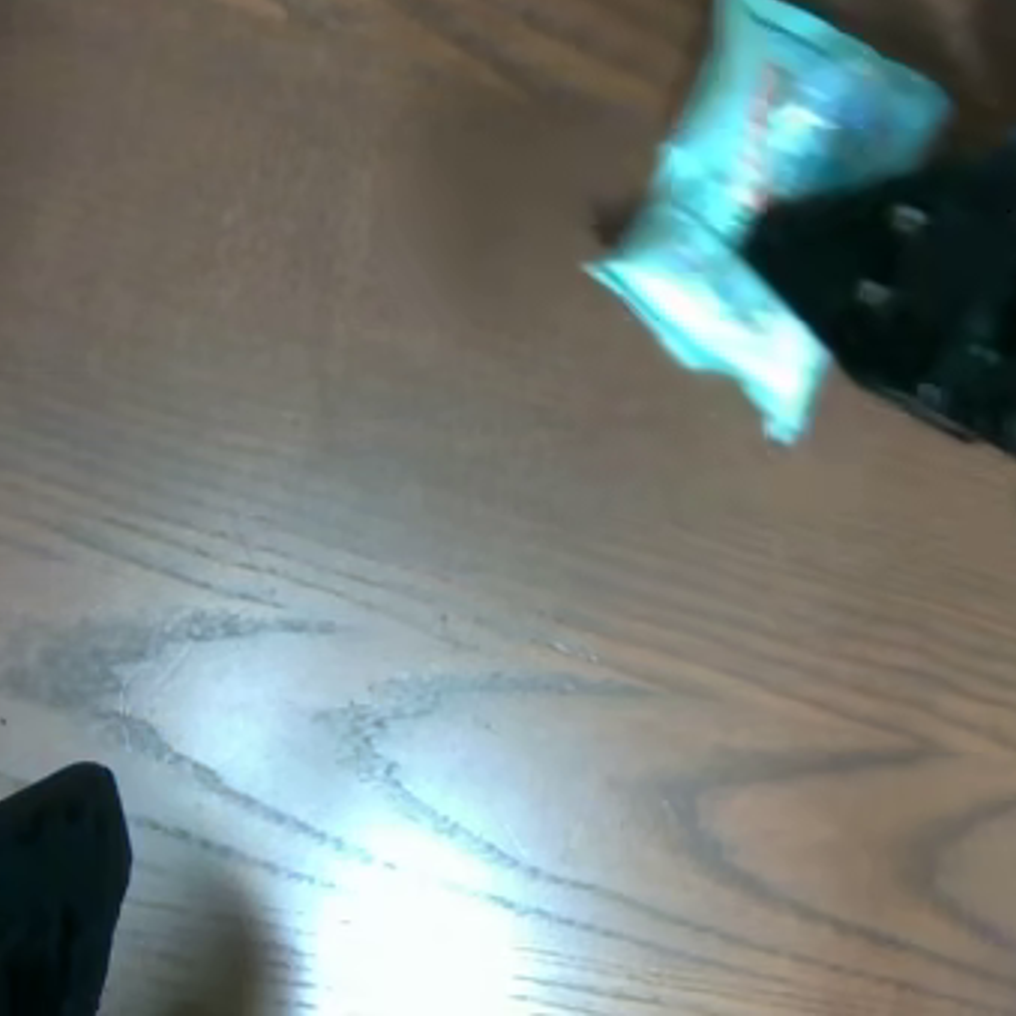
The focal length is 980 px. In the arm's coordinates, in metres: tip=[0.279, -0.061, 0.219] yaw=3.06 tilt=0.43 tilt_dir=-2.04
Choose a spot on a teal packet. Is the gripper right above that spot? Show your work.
Teal packet: pixel (810, 118)
Where the gripper would land: (456, 540)
Offset right in the picture ≈ 0.100 m
Offset up in the picture ≈ 0.130 m
Picture right, in the arm's axes = (cos(yaw), sin(yaw)) = (cos(3.06), sin(3.06)) = (-0.997, 0.082)
Picture up, in the arm's axes = (-sin(yaw), cos(yaw)) = (-0.082, -0.997)
Move = offset right * picture right + offset up * picture up = 0.100 * (-0.997, 0.082) + 0.130 * (-0.082, -0.997) = (-0.110, -0.121) m
New position = tip + move = (0.279, -0.061) + (-0.110, -0.121) = (0.169, -0.182) m
Length of the move = sqrt((-0.110)^2 + (-0.121)^2) = 0.164 m
Lined up (within 0.02 m)? 0.164 >= 0.02, so no
